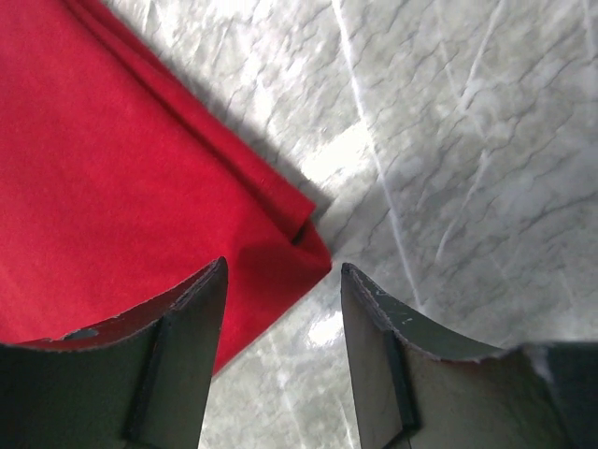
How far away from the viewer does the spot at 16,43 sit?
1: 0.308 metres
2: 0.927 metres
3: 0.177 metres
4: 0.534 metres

3

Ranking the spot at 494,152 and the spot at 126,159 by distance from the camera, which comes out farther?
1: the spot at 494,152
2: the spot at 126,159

2

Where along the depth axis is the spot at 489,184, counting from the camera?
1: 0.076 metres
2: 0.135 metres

2

